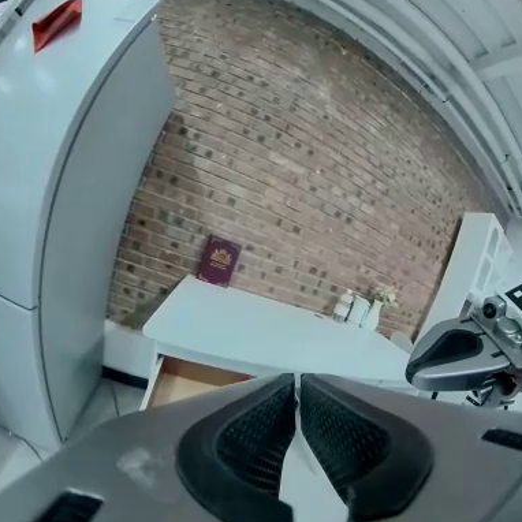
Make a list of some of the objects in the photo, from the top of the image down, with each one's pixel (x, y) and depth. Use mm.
1. white cabinet: [481, 254]; 1223 mm
2. dark red book: [219, 258]; 935 mm
3. white bottle: [343, 305]; 1178 mm
4. white bottle: [361, 306]; 1198 mm

